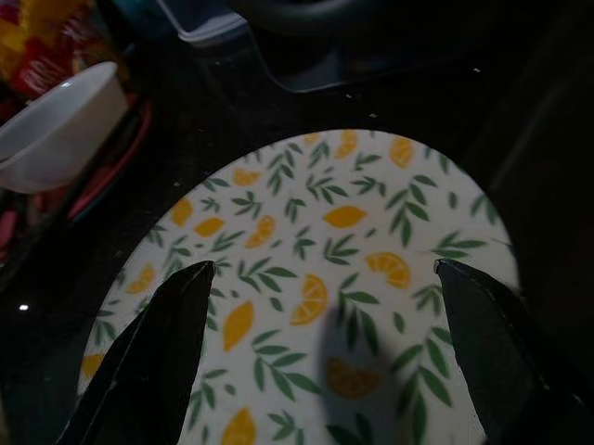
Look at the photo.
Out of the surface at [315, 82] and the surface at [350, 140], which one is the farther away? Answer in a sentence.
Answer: The surface at [315, 82], it's more distant.
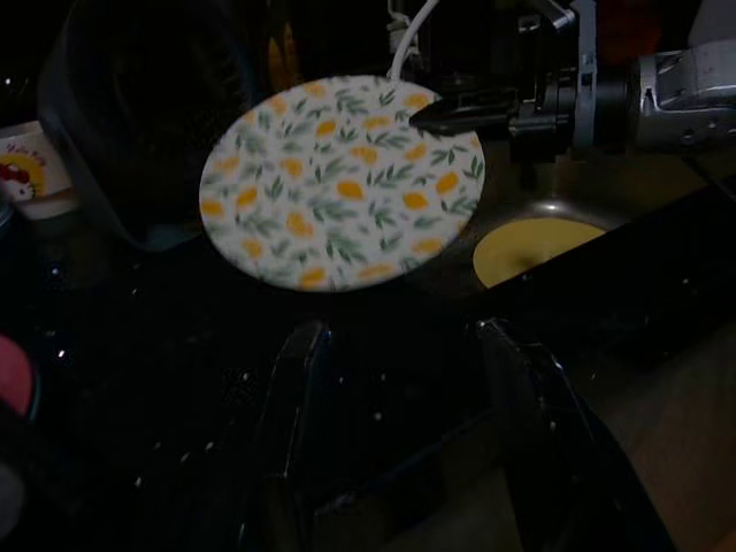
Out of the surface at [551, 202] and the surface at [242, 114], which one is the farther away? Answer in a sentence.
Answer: The surface at [551, 202], it's more distant.
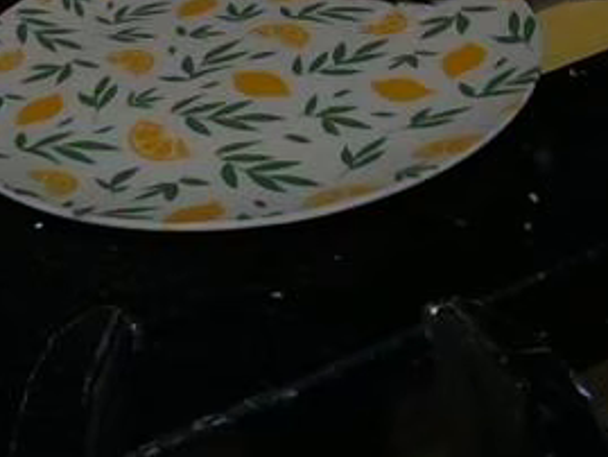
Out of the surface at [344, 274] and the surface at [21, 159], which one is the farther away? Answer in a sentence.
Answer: The surface at [21, 159], it's more distant.
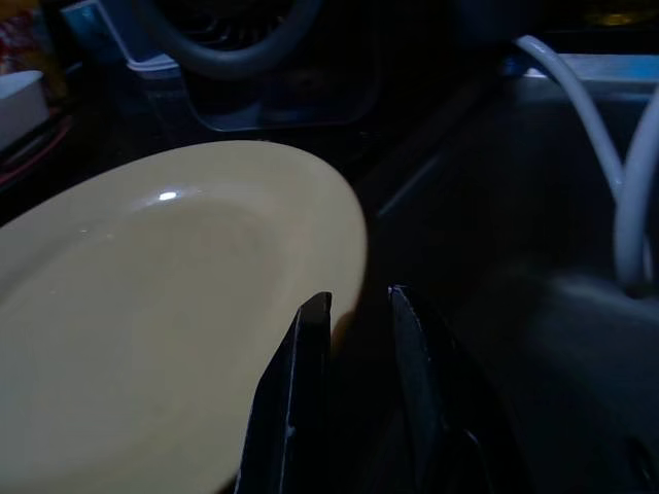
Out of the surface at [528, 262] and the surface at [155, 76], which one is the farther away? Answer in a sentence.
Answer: The surface at [155, 76], it's more distant.
